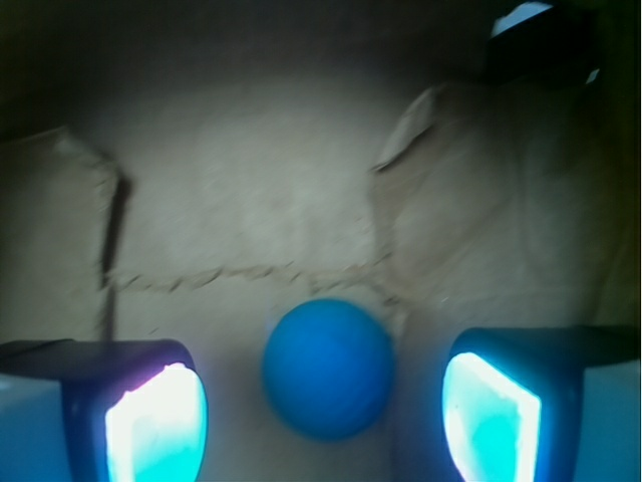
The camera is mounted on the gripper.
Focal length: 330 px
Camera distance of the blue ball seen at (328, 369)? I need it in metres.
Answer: 0.090
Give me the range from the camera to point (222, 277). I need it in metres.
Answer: 0.122
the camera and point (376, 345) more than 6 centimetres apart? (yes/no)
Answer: yes
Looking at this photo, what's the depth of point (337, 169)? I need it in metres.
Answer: 0.123
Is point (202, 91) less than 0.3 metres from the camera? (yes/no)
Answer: yes
